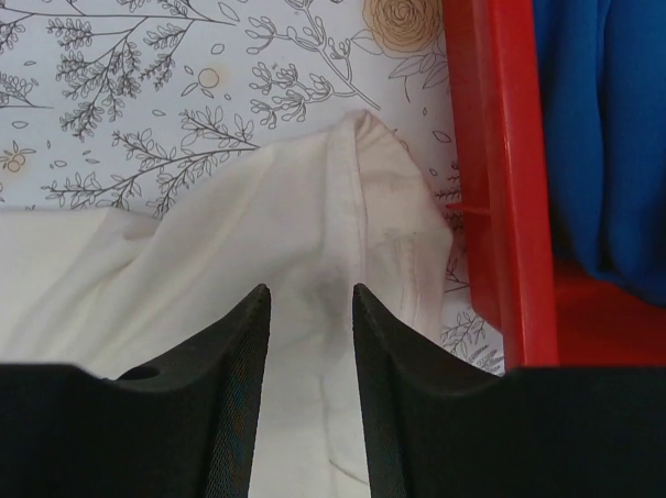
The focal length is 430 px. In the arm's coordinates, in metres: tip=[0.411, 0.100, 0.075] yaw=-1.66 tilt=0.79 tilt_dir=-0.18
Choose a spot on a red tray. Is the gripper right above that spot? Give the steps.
Red tray: at (549, 319)
Spot straight below the gripper: (301, 269)
Offset right in the image ≈ 0.078 m
Offset up in the image ≈ -0.007 m
Image right, in the arm's axes = (cos(yaw), sin(yaw)) = (cos(-1.66), sin(-1.66)) = (-0.089, -0.996)
Image up, in the arm's axes = (-sin(yaw), cos(yaw)) = (0.996, -0.089)
Move = offset right × image right + offset up × image up = 0.078 × (-0.089, -0.996) + (-0.007) × (0.996, -0.089) = (-0.014, -0.077) m
Target = tip + move = (0.411, 0.100) + (-0.014, -0.077) = (0.397, 0.023) m
Distance to move = √((-0.014)² + (-0.077)²) = 0.078 m
Lined up (within 0.02 m)? 0.078 ≥ 0.02, so no
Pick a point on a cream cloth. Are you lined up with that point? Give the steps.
Cream cloth: at (317, 214)
Spot straight below the gripper: (301, 269)
Offset right in the image ≈ 0.008 m
Offset up in the image ≈ 0.025 m
Image right, in the arm's axes = (cos(yaw), sin(yaw)) = (cos(-1.66), sin(-1.66)) = (-0.089, -0.996)
Image up, in the arm's axes = (-sin(yaw), cos(yaw)) = (0.996, -0.089)
Move = offset right × image right + offset up × image up = 0.008 × (-0.089, -0.996) + 0.025 × (0.996, -0.089) = (0.024, -0.010) m
Target = tip + move = (0.411, 0.100) + (0.024, -0.010) = (0.435, 0.090) m
Distance to move = √(0.024² + (-0.010)²) = 0.026 m
Lined up (within 0.02 m)? 0.026 ≥ 0.02, so no
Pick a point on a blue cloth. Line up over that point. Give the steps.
Blue cloth: at (601, 19)
Spot straight below the gripper: (301, 269)
Offset right in the image ≈ 0.099 m
Offset up in the image ≈ 0.093 m
Image right, in the arm's axes = (cos(yaw), sin(yaw)) = (cos(-1.66), sin(-1.66)) = (-0.089, -0.996)
Image up, in the arm's axes = (-sin(yaw), cos(yaw)) = (0.996, -0.089)
Move = offset right × image right + offset up × image up = 0.099 × (-0.089, -0.996) + 0.093 × (0.996, -0.089) = (0.084, -0.107) m
Target = tip + move = (0.411, 0.100) + (0.084, -0.107) = (0.495, -0.007) m
Distance to move = √(0.084² + (-0.107)²) = 0.136 m
Lined up to begin with (within 0.02 m)? 0.136 ≥ 0.02, so no
